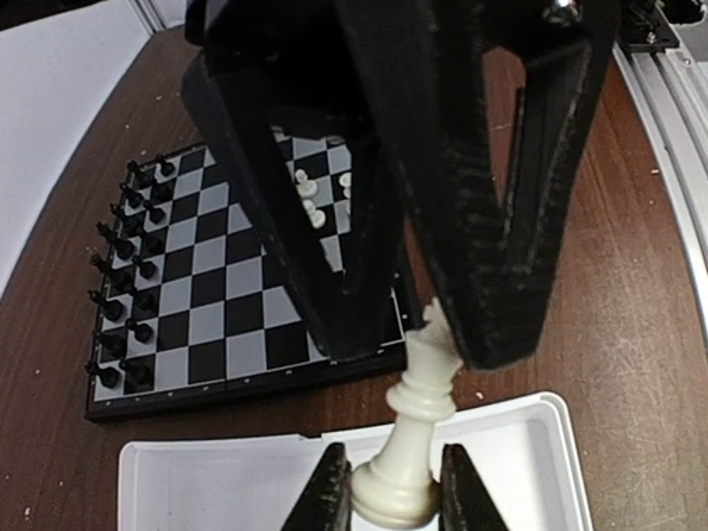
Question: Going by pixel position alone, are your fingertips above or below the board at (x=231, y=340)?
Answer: Below.

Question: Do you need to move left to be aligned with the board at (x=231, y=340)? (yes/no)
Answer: Yes.

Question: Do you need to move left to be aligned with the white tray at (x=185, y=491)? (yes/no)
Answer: Yes.

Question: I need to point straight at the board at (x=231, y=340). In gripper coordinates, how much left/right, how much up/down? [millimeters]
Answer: Left 119 mm, down 122 mm.

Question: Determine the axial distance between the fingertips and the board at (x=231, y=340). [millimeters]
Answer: About 191 mm.

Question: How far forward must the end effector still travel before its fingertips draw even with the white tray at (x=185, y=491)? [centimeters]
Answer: About 10.3 cm.

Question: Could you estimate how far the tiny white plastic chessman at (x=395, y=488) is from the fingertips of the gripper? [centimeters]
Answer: About 1.4 cm.

